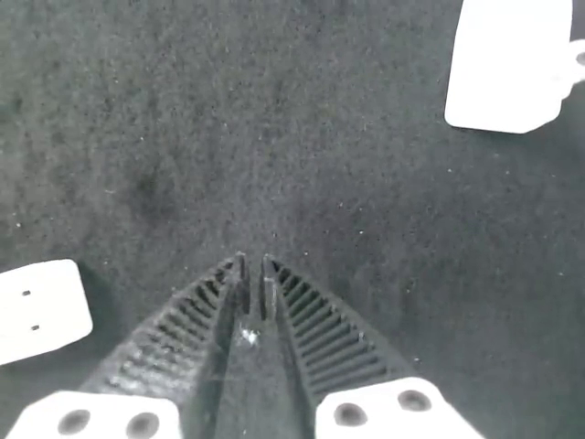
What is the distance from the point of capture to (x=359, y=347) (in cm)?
9.2

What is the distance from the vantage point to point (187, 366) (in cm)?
8.6

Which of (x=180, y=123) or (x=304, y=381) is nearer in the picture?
(x=304, y=381)

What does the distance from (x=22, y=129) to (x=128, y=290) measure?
0.074 meters

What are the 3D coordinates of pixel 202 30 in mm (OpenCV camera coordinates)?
(-31, -66, 151)

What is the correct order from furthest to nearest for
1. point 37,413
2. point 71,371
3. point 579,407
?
point 71,371 > point 579,407 > point 37,413

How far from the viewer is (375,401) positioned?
7.7 centimetres

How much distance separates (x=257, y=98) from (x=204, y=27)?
3.3 centimetres

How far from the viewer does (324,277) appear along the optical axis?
0.144 m

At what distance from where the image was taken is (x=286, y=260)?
14.6cm

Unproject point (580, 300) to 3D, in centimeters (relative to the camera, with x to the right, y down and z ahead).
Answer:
(9.5, 2.8, 13.4)

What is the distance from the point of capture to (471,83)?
0.139 metres

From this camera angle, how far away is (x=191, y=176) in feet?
0.494

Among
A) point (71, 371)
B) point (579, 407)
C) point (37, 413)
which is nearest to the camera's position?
point (37, 413)

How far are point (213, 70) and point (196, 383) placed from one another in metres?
0.110

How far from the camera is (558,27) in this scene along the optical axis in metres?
0.133

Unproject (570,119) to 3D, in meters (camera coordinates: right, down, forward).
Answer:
(0.092, -0.031, 0.136)

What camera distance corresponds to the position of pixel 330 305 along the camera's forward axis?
104 millimetres

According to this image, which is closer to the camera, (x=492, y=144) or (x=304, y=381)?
(x=304, y=381)

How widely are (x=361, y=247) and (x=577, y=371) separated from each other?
79 millimetres

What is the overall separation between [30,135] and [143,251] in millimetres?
62

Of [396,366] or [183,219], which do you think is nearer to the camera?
[396,366]

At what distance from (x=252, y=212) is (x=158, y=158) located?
4.0 centimetres
